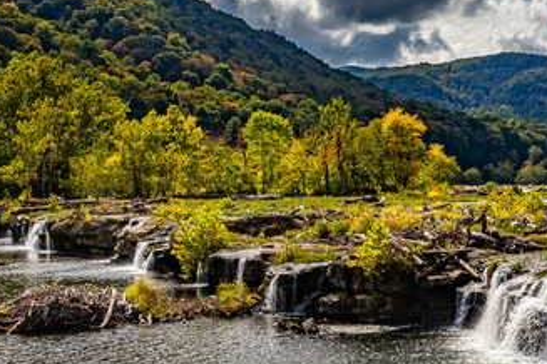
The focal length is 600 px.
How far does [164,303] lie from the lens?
27.5 meters

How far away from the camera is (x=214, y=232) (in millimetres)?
33668

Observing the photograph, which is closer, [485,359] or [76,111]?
[485,359]

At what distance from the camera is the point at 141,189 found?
243 feet

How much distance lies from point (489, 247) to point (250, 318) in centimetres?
1189

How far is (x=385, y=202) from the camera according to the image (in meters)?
56.0

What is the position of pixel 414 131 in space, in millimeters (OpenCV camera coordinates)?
(17407, -6246, 72406)

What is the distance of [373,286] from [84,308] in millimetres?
11972

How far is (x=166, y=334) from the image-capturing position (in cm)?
2388

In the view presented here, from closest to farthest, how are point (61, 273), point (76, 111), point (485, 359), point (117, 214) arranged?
point (485, 359)
point (61, 273)
point (117, 214)
point (76, 111)

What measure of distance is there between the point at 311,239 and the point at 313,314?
377 inches

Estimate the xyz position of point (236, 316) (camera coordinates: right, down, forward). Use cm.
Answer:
(-155, 602, 2670)

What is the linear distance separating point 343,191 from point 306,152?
8.26m

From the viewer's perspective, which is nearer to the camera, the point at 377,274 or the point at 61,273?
the point at 377,274

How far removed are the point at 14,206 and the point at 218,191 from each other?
23487 mm

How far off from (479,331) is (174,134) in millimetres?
58332

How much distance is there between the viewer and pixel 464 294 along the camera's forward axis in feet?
76.5

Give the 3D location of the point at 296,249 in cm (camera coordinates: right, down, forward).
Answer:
(131, 361, 3143)

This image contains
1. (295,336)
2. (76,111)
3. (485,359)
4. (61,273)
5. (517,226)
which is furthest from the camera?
(76,111)

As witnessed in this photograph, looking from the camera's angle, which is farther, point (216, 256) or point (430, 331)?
point (216, 256)

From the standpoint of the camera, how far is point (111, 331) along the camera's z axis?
24658 mm

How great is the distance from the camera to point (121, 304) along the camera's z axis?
26445 millimetres

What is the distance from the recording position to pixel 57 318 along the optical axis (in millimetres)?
25171
